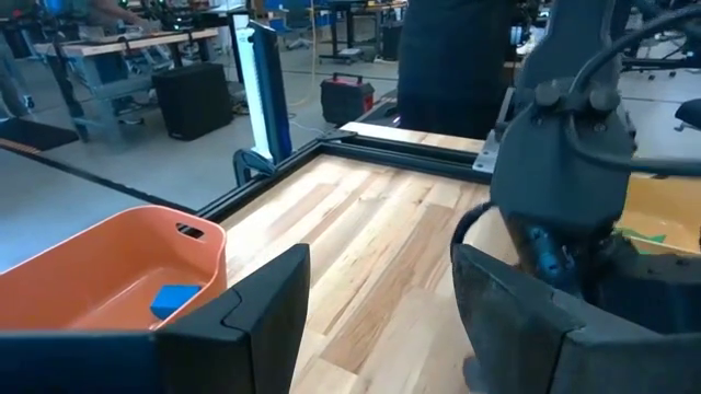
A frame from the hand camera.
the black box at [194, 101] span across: 614 mm.
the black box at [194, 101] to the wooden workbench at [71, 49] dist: 922 mm.
